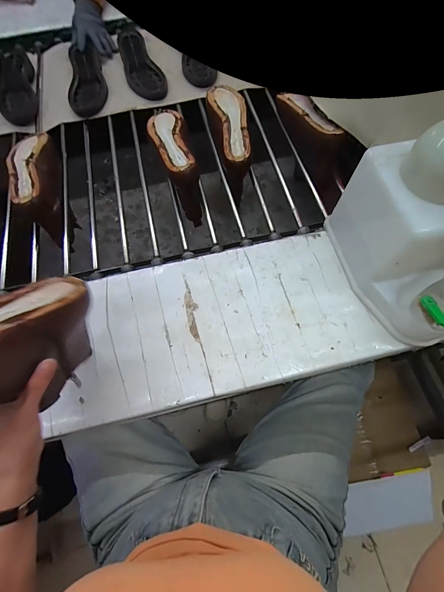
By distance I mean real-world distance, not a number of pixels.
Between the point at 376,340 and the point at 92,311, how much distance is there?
454mm

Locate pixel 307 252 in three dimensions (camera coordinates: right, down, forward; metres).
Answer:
(0.151, -0.077, 0.494)

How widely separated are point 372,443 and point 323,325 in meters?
0.665

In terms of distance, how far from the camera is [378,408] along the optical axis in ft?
2.904

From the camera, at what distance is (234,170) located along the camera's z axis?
62.3 centimetres

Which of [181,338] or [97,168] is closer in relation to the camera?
[181,338]

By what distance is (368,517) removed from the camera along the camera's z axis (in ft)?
3.187

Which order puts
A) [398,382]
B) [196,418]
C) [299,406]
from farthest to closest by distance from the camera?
[196,418]
[398,382]
[299,406]

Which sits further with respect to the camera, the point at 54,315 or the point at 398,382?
the point at 398,382

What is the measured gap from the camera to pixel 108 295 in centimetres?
47.4

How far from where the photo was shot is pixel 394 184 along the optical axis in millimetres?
350

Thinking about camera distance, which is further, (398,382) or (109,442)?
(398,382)

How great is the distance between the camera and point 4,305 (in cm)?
28.2

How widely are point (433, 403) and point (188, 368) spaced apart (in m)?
0.884

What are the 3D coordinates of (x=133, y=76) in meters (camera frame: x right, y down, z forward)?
(-0.239, -0.592, 0.751)

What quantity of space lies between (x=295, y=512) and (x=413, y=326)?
0.316 metres

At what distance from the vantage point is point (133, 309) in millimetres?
463

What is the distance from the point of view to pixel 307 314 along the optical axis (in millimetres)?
449

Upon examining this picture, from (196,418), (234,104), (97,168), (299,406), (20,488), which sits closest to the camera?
(20,488)

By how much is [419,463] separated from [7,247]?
1201 mm

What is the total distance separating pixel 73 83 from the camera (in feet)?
2.460

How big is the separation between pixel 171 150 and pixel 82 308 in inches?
15.24

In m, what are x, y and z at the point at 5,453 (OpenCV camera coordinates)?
(-0.202, 0.147, 0.261)
